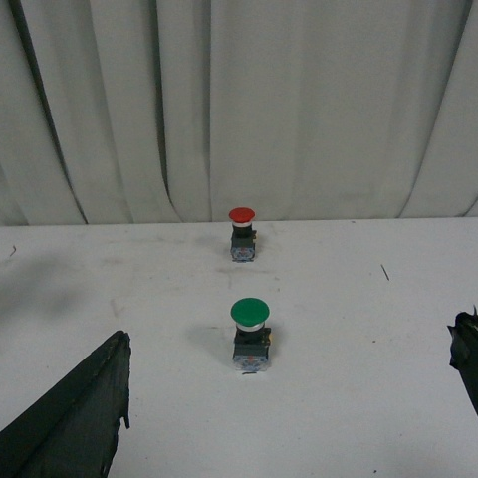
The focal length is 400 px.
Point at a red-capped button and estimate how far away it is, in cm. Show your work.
Pixel: (239, 214)
Opposite edges: (229, 215), (254, 215)
Size in the image = 254 - 229 = 25 px
Physical size ≈ 3.6 cm
Depth = focal length · physical size / size in the image = 400 · 3.6 / 25 = 57.6 cm
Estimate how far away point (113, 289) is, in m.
0.562
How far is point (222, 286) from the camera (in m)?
0.558
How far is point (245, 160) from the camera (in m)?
0.637
